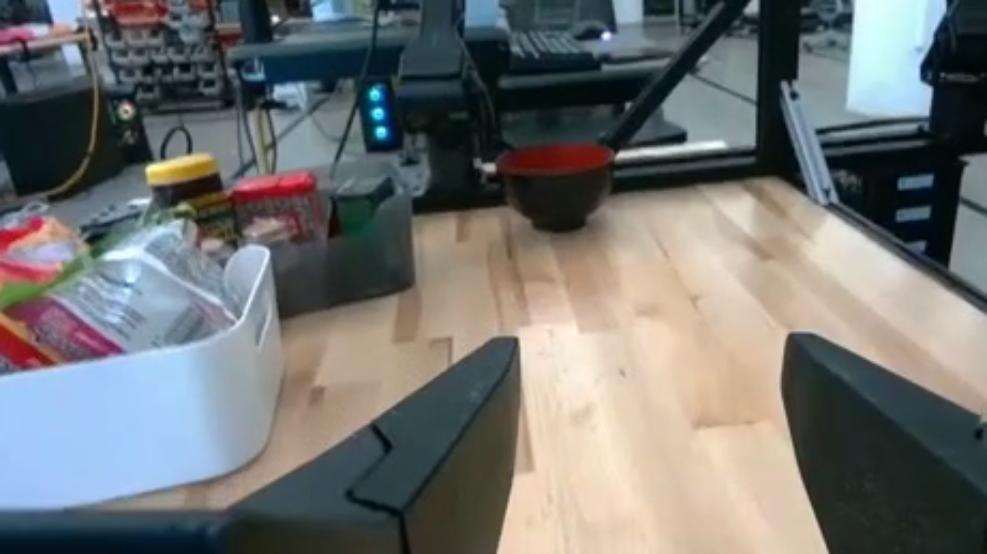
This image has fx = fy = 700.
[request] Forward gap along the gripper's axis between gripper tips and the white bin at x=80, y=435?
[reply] about 7.1 inches
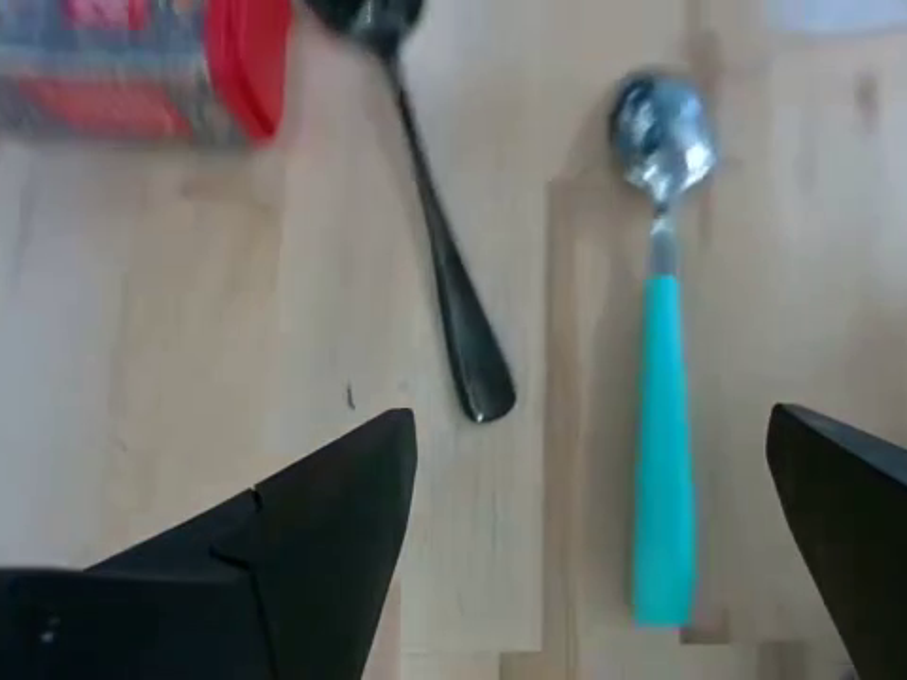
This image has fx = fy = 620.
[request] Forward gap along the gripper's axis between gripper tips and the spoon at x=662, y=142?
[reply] about 5.2 inches
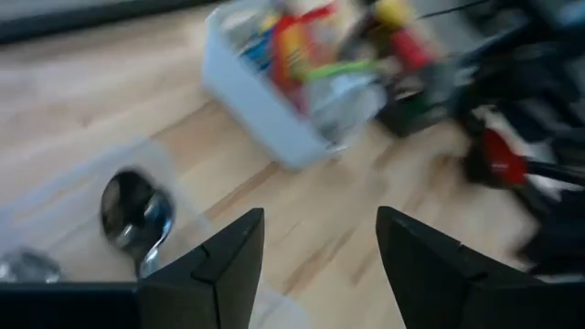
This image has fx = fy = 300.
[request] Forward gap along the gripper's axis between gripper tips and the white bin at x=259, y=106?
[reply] about 9.1 inches
